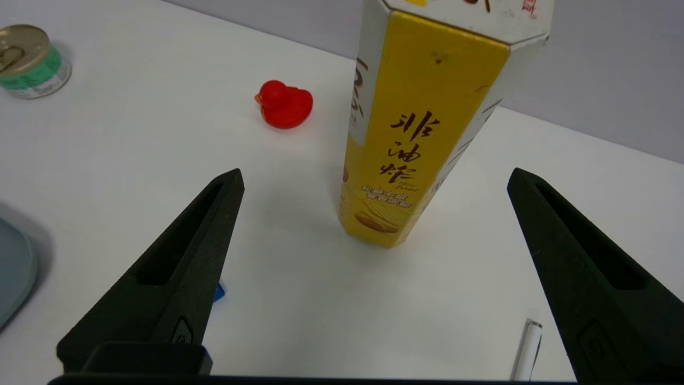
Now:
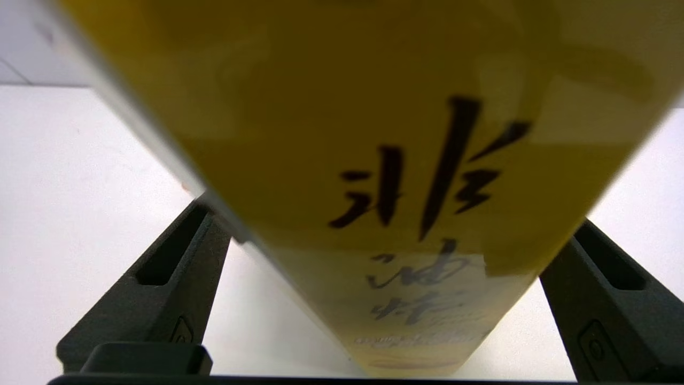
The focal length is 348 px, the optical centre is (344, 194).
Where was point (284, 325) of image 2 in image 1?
[308, 202]
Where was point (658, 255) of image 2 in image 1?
hidden
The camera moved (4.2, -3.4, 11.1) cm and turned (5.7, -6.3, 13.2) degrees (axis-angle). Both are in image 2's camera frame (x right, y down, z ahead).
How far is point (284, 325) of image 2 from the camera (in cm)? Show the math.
In image 1: (308, 202)
Lens distortion: small
Without the rotation = (308, 202) rotated by (-5.7, 6.3, -13.2) degrees = (353, 240)
Shift in y = 240 − 325 = -85 px
Pixels from centre = 240 − 194 = 46 px
Depth = (focal length × move down − pixels from centre × move ahead) / shift = (348 × (-3.4) − 46 × 11.1) / (-85) = (-1183.2 − 510.6) / (-85) = -1693.8 / (-85) = 19.9 cm
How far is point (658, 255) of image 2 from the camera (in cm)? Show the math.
In image 1: hidden, so can't triangulate
Estimated depth ≈ 18.4 cm
